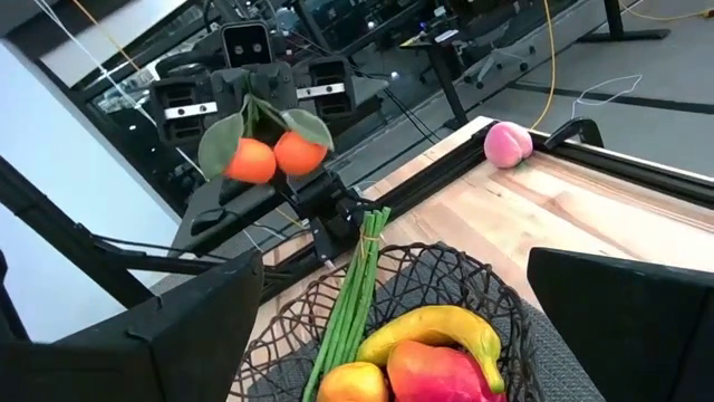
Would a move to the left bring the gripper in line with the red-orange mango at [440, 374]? no
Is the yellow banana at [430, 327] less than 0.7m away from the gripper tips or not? yes
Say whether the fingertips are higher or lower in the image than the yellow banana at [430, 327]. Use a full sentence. In the image, the fingertips appear higher than the yellow banana at [430, 327].
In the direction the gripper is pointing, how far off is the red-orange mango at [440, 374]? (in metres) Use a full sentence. The forward offset of the red-orange mango at [440, 374] from the gripper's fingertips along the gripper's axis is 0.145m.
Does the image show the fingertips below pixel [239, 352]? No.
